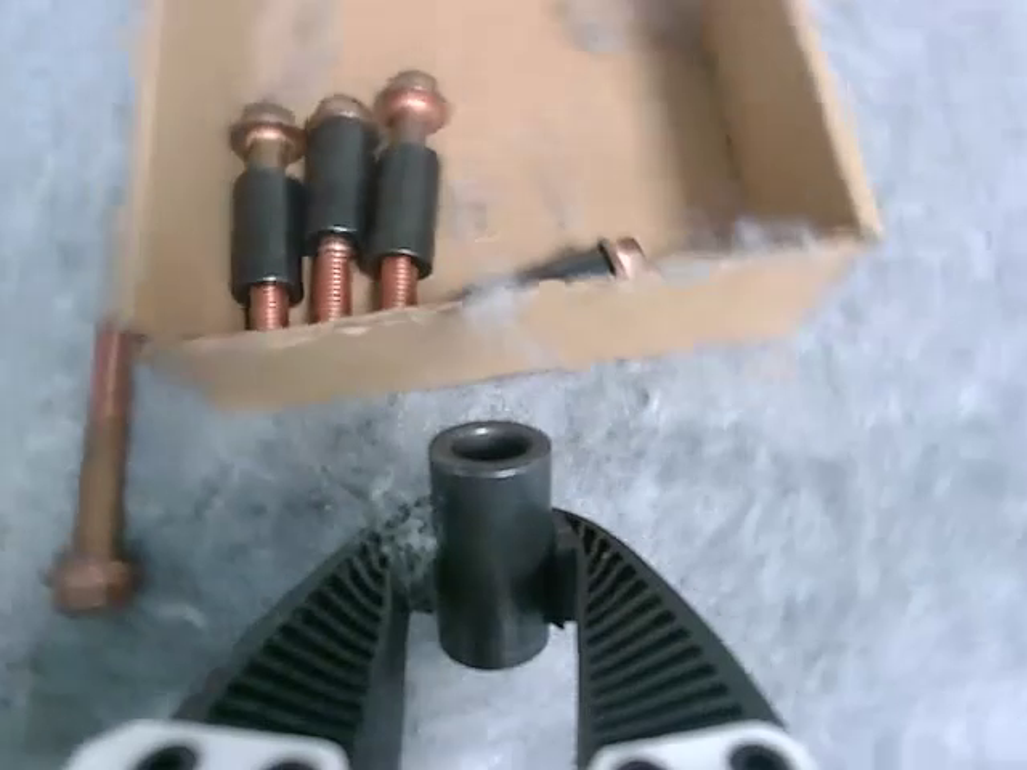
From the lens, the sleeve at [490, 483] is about 10.1 cm away.
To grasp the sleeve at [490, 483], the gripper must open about 1.9 cm.
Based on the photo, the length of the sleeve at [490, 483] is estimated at 3.9 cm.
